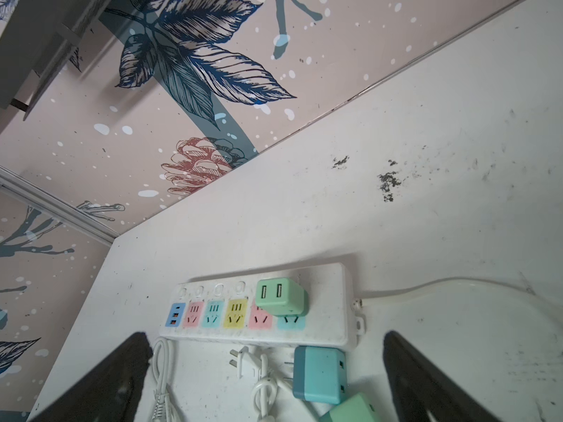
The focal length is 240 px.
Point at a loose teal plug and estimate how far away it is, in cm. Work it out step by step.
Pixel: (320, 373)
Edges: (293, 374), (346, 377)
Size in the image = √((346 − 293)² + (377 − 374)²) = 53 px
Real size ≈ 4.9 cm
Depth = focal length × real size / size in the image = 240 × 4.9 / 53 = 22.2 cm
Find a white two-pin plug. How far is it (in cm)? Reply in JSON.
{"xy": [241, 359], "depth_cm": 27.1}
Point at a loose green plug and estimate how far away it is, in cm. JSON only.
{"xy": [353, 409], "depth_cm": 19.3}
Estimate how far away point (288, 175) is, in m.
0.450
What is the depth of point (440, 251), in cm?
23.9
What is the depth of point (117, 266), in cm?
68.2
